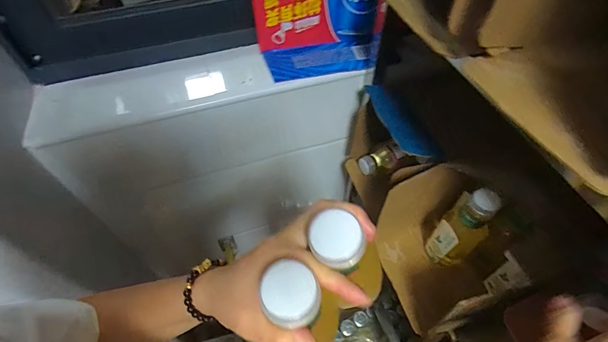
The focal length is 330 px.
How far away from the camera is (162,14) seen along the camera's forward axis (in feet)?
1.96

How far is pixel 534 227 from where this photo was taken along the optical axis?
51.6 cm

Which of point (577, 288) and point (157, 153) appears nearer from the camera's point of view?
point (577, 288)

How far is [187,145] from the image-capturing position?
637 millimetres

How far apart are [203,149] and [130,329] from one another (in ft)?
1.30

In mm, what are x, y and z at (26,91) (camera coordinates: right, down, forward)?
(-490, -140, 583)

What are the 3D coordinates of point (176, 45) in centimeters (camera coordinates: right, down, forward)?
(-24.1, -23.6, 62.5)

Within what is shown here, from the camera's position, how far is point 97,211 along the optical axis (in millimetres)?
685

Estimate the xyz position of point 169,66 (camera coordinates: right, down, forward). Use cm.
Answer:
(-26.0, -20.0, 63.7)

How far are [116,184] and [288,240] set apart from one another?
1.791 feet

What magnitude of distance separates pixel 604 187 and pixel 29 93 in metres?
0.80

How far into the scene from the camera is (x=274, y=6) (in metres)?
0.59

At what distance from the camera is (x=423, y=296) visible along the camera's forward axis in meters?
0.59

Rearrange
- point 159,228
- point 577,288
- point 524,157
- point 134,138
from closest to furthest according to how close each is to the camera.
point 577,288 → point 524,157 → point 134,138 → point 159,228

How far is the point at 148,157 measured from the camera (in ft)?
2.06

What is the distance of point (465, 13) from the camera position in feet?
1.08

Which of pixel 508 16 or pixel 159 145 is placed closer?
pixel 508 16

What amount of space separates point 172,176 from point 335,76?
1.271 feet

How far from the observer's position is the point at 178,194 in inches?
28.57

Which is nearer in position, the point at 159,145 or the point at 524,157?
the point at 524,157

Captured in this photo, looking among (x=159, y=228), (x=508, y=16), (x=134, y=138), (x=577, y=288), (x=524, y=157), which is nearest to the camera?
(x=508, y=16)

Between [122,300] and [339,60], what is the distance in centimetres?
51.6

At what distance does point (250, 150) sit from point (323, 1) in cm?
32.4
